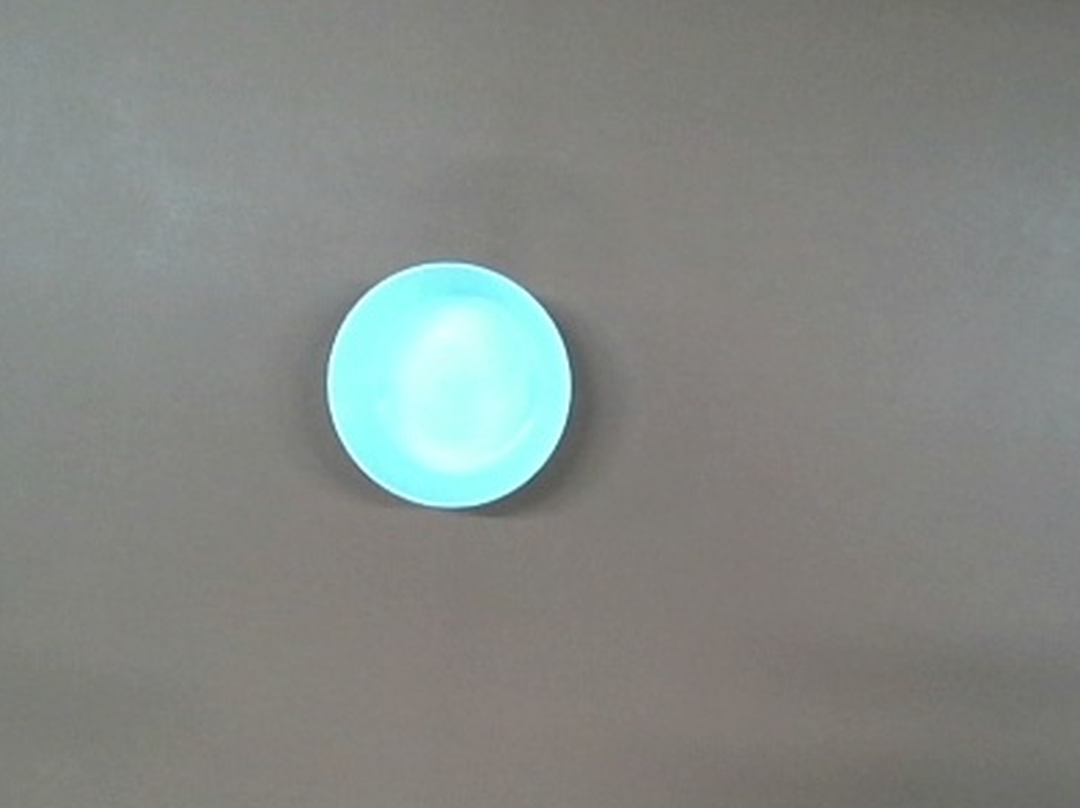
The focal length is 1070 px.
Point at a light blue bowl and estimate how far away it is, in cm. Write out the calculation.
Pixel: (449, 358)
Opposite edges: (449, 262), (449, 507)
Apparent span = 507 - 262 = 245 px
Real span ≈ 12.2 cm
Depth = focal length × real span / apparent span = 1070 × 12.2 / 245 = 53.3 cm
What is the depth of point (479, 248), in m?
0.554
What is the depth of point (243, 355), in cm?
56.6
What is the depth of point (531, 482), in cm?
57.4
